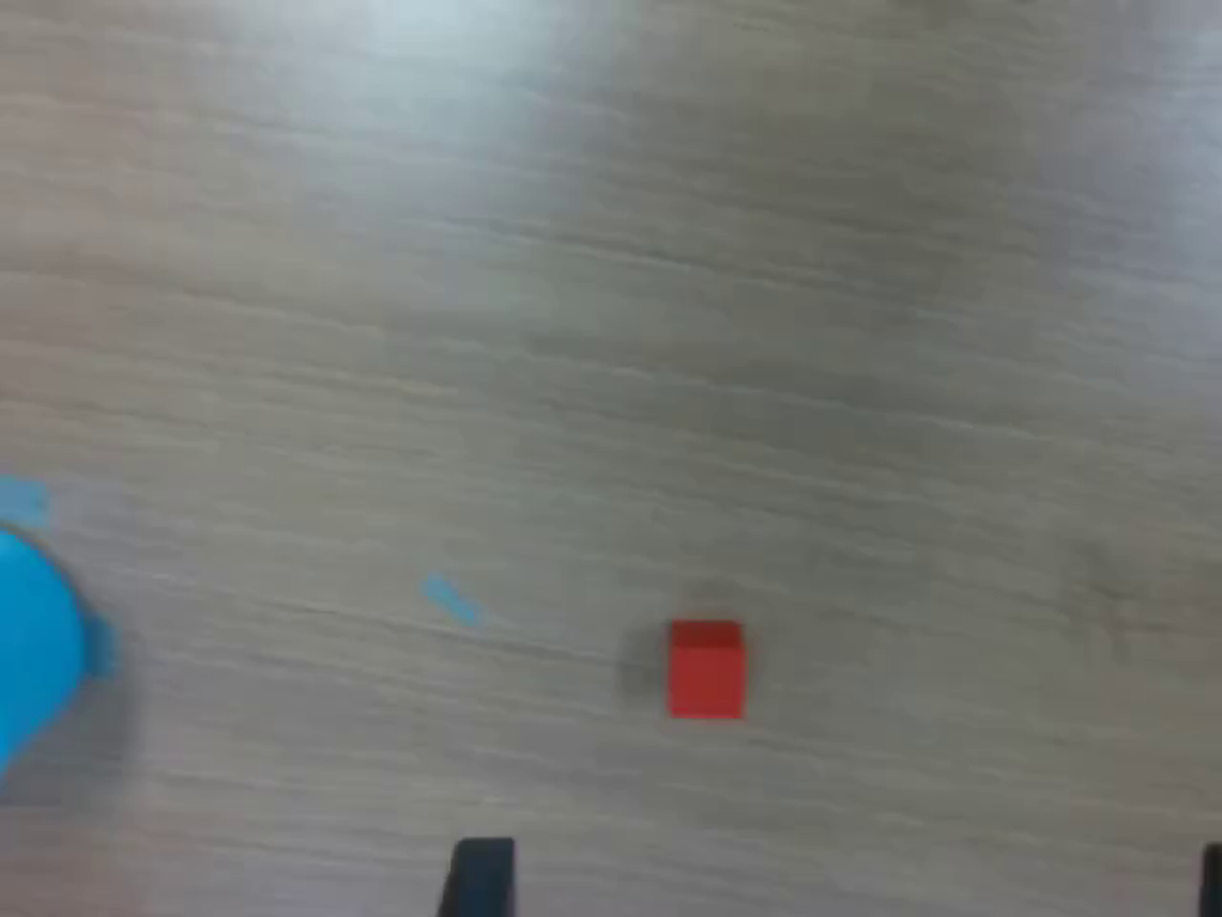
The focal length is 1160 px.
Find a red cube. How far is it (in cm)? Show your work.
Position in the image: (707, 648)
Opposite edges: (707, 621), (707, 717)
Size in pixels = 717 - 621 = 96 px
Actual size ≈ 3.2 cm
Distance = focal length × actual size / size in pixels = 1160 × 3.2 / 96 = 38.7 cm
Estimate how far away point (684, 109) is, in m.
0.368
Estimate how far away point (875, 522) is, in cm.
39.7
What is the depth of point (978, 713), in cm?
41.2
